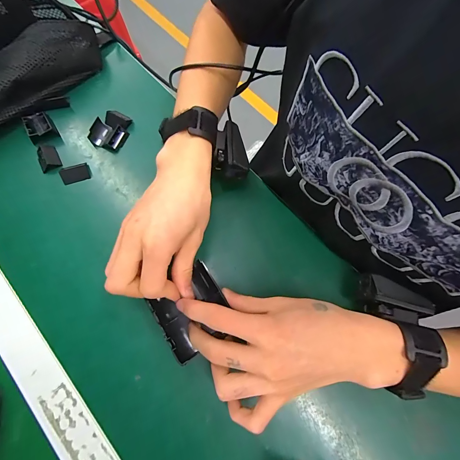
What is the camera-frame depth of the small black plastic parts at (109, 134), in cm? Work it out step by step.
Edge pixels: (119, 112), (100, 148)
Real span parallel to the image plane ≈ 5.4 cm
Span in pixels = sqrt((119 - 100)^2 + (148 - 112)^2) = 41 px
Focal length ≈ 270 px
Depth = focal length * real span / span in pixels = 270 * 5.4 / 41 = 35.6 cm
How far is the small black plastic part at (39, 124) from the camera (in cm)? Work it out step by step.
Edge pixels: (24, 128), (52, 121)
Real span parallel to the image plane ≈ 3.7 cm
Span in pixels = sqrt((52 - 24)^2 + (128 - 121)^2) = 29 px
Depth = focal length * real span / span in pixels = 270 * 3.7 / 29 = 34.4 cm
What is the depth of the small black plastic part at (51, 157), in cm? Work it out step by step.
Edge pixels: (42, 144), (52, 170)
Real span parallel to the image plane ≈ 3.5 cm
Span in pixels = sqrt((52 - 42)^2 + (170 - 144)^2) = 28 px
Depth = focal length * real span / span in pixels = 270 * 3.5 / 28 = 33.8 cm
